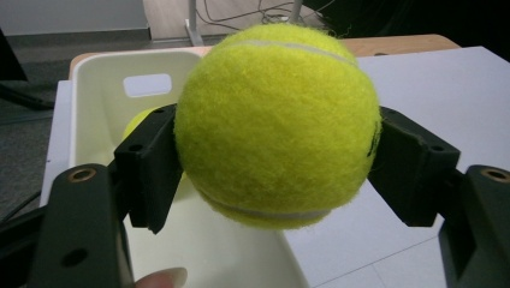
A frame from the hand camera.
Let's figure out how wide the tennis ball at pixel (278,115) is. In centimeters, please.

6.7 cm

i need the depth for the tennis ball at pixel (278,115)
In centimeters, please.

7.3 cm

